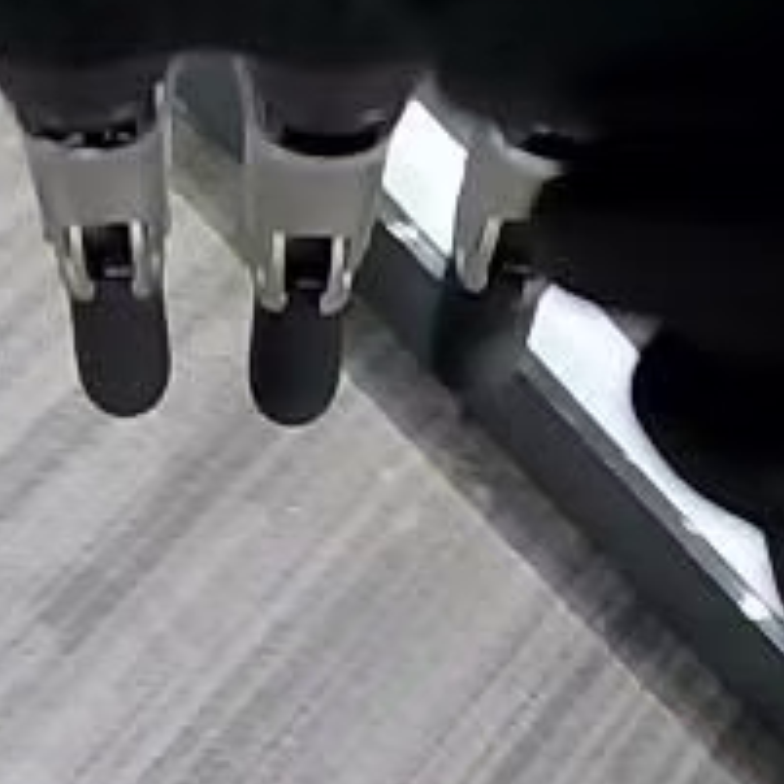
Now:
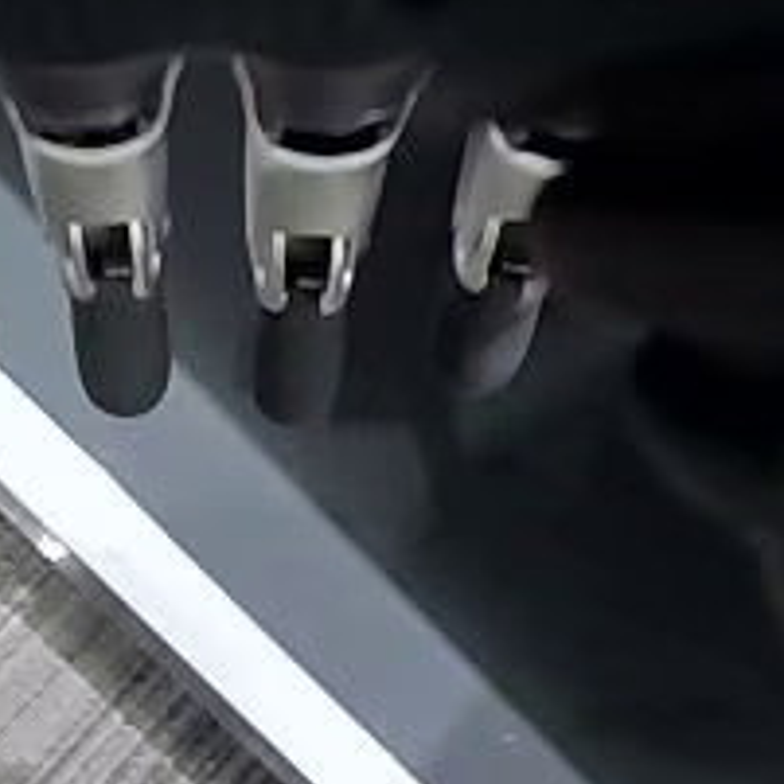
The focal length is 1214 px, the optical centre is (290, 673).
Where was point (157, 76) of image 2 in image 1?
on the gripper
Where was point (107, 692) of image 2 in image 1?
[549, 580]
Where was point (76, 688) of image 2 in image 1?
[523, 576]
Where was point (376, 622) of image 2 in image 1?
out of view
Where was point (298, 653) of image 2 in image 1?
out of view
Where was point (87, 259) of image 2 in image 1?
on the gripper
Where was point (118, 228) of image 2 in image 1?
on the gripper
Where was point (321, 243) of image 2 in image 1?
on the gripper
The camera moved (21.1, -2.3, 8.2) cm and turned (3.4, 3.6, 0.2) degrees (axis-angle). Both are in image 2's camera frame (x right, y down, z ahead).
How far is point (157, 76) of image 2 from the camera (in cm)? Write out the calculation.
Same point in image 1: it moves with the camera, so can't triangulate
Depth by eye ~ 13.1 cm
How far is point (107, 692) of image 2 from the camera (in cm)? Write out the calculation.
Same point in image 1: (549, 580)
Lens distortion: small
Corrected for the turn = (549, 580) rotated by (-3.4, -3.6, -0.2) degrees = (469, 652)
Shift in x = 469 - 107 = 362 px
Pixels from centre = 469 - 290 = 179 px
Depth = (focal length * move right - pixels from centre * move ahead) / shift = (1214 * 21.1 - 179 * 8.2) / 362 = (25615.4 - 1467.8) / 362 = 24147.6 / 362 = 66.7 cm
